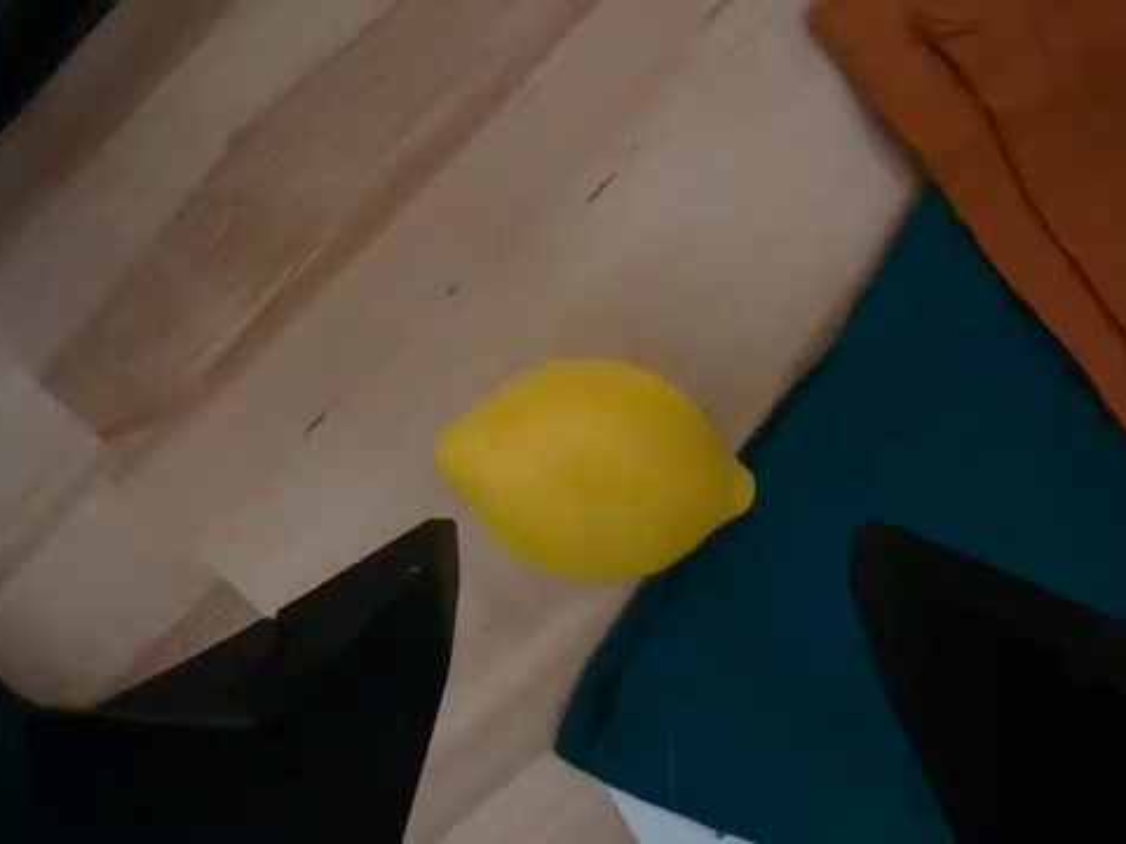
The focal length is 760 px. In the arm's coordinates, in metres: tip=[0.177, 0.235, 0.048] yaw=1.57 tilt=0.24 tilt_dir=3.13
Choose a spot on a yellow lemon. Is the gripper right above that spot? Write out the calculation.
Yellow lemon: at (597, 470)
Where the gripper would land: (643, 509)
Offset right in the picture ≈ -0.009 m
Offset up in the picture ≈ 0.008 m
Picture right, in the arm's axes = (cos(yaw), sin(yaw)) = (cos(1.57), sin(1.57)) = (0.001, 1.000)
Picture up, in the arm's axes = (-sin(yaw), cos(yaw)) = (-1.000, 0.001)
Move = offset right · picture right + offset up · picture up = -0.009 · (0.001, 1.000) + 0.008 · (-1.000, 0.001) = (-0.008, -0.009) m
Goal = tip + move = (0.177, 0.235) + (-0.008, -0.009) = (0.169, 0.226) m
Distance to move = √((-0.008)² + (-0.009)²) = 0.012 m
Lined up (within 0.02 m)? 0.012 < 0.02, so yes
